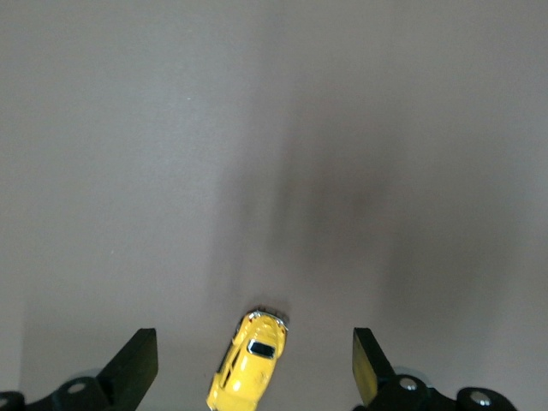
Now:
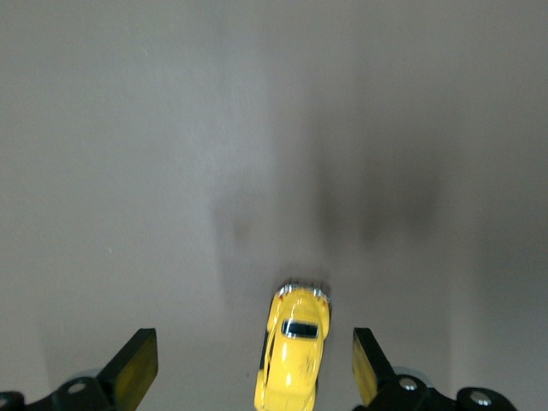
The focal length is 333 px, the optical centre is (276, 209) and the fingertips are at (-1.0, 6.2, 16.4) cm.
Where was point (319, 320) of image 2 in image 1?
[277, 343]
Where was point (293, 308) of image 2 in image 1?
[258, 330]
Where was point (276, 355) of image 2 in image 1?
[237, 366]
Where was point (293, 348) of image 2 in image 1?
[252, 362]
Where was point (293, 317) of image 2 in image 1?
[257, 337]
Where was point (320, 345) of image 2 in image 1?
[273, 364]
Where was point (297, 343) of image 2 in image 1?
[256, 359]
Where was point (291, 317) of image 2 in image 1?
[255, 337]
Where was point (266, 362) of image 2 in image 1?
[226, 369]
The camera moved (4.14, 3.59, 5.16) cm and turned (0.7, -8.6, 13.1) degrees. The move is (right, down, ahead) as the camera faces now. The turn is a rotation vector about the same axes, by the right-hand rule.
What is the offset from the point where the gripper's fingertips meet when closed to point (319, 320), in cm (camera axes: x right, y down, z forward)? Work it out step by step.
Same point in image 1: (277, 343)
Lens distortion: small
Without the rotation = (277, 343) rotated by (-0.7, 8.6, -13.1) degrees = (359, 341)
Parallax in x = 359 - 319 = 40 px
Pixels from centre = 359 - 276 = 83 px
Depth = (focal length × move right - pixels from centre × move ahead) / parallax = (333 × 4.14 - 83 × 5.16) / 40 = (1378.62 - 428.28) / 40 = 950.34 / 40 = 23.8 cm
Right of the camera = (x - centre x) × depth / focal length = (319 - 276) × 23.8 / 333 = 3.1 cm
Down from the camera = (y - centre y) × depth / focal length = (320 - 209) × 23.8 / 333 = 7.9 cm
Offset = (right, down, depth) - fingertips = (3.1, 7.9, 23.8) - (-1.0, 6.2, 16.4) = (4.1, 1.7, 7.4) cm
Would closing now pinch that exact spot? no
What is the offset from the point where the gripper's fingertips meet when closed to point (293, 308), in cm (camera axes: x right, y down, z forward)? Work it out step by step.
Same point in image 1: (258, 330)
Lens distortion: small
Without the rotation = (258, 330) rotated by (-0.7, 8.6, -13.1) degrees = (337, 331)
Parallax in x = 337 - 293 = 44 px
Pixels from centre = 337 - 276 = 61 px
Depth = (focal length × move right - pixels from centre × move ahead) / parallax = (333 × 4.14 - 61 × 5.16) / 44 = (1378.62 - 314.76) / 44 = 1063.86 / 44 = 24.2 cm
Right of the camera = (x - centre x) × depth / focal length = (293 - 276) × 24.2 / 333 = 1.2 cm
Down from the camera = (y - centre y) × depth / focal length = (308 - 209) × 24.2 / 333 = 7.2 cm
Offset = (right, down, depth) - fingertips = (1.2, 7.2, 24.2) - (-1.0, 6.2, 16.4) = (2.2, 1.0, 7.8) cm
Would closing now pinch that exact spot? no
